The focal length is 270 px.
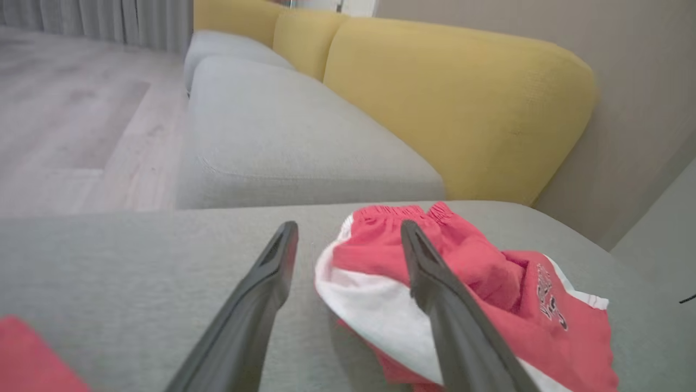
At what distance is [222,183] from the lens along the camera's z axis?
41.1 centimetres

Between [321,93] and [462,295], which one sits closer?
[462,295]

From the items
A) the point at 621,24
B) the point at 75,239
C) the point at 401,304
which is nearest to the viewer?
the point at 401,304

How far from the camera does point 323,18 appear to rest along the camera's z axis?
140.0cm

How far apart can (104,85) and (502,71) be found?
1.965 m

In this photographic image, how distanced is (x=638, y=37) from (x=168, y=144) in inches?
60.48

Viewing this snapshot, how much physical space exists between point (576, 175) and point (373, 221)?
2.580 ft

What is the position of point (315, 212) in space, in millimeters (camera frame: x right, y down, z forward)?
(-38, 5, 304)

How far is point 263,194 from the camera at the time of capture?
16.96 inches

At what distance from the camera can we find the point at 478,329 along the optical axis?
64 millimetres

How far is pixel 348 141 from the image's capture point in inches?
23.26

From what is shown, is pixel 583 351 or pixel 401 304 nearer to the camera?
pixel 401 304

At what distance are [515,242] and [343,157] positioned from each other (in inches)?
12.97

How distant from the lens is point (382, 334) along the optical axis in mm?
128

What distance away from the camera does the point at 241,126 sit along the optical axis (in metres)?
0.513

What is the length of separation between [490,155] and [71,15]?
3.524m

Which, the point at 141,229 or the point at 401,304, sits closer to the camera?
the point at 401,304

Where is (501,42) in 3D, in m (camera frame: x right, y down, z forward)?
(0.361, -0.393, 0.614)

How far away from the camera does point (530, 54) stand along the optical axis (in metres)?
0.552

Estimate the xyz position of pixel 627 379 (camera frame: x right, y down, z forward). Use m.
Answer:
(0.238, 0.146, 0.211)

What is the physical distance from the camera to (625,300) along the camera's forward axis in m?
0.322

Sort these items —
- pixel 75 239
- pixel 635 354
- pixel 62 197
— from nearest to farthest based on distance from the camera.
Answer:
pixel 75 239 → pixel 635 354 → pixel 62 197

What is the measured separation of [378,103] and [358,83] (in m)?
0.190
